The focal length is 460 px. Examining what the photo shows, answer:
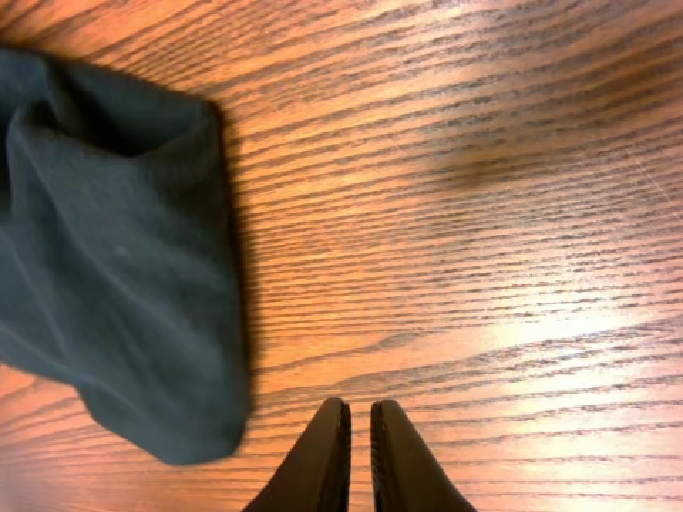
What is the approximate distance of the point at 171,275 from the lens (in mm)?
165

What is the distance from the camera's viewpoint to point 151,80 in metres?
0.14

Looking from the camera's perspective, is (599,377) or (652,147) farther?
(599,377)

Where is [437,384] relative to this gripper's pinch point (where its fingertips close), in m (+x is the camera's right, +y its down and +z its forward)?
(0.029, 0.009, 0.061)

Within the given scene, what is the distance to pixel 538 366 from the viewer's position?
0.14 metres

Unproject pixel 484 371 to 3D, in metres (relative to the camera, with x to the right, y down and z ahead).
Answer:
(0.046, 0.037, 0.146)

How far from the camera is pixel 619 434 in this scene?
13.8cm

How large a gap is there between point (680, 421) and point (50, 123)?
222 mm

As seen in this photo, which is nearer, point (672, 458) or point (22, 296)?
point (672, 458)

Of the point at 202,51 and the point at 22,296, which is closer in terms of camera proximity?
the point at 202,51

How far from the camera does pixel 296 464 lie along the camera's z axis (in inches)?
2.59

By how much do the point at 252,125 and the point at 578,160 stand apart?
90 millimetres

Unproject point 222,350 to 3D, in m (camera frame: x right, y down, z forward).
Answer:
(-0.045, 0.036, 0.176)

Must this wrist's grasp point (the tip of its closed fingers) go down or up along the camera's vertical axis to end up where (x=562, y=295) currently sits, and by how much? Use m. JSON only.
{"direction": "up", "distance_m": 0.024}

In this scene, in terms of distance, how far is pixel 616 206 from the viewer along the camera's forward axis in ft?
0.36

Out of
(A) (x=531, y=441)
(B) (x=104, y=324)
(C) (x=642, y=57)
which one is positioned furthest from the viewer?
(B) (x=104, y=324)

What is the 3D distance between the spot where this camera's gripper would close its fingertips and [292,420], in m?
0.11

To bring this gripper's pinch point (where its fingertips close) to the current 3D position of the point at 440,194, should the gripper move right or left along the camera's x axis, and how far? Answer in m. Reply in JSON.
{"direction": "right", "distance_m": 0.024}

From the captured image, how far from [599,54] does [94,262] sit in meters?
0.18

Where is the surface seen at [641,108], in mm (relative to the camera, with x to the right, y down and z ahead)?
(67, -33, 99)

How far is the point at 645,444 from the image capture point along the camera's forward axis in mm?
136

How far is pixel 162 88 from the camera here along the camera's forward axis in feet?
0.47

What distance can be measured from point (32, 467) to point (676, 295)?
385 millimetres

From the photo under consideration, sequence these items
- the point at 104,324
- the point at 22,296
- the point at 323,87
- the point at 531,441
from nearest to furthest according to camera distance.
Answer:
the point at 323,87
the point at 531,441
the point at 104,324
the point at 22,296

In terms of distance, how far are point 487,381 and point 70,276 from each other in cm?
16.6

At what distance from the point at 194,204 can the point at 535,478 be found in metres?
0.15

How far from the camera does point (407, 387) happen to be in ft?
0.53
